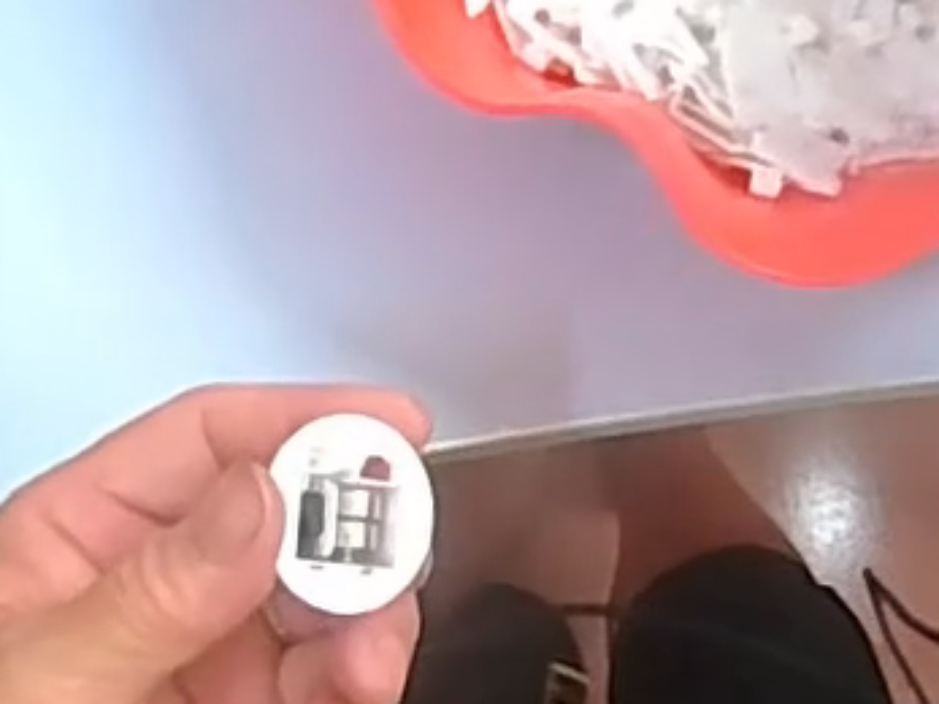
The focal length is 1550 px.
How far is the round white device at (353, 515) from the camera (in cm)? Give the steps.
Edges: (346, 412), (346, 619)
Real size ≈ 3.5 cm
Size in the image = 619 - 412 = 207 px
Depth = focal length * real size / size in the image = 1550 * 3.5 / 207 = 26.2 cm
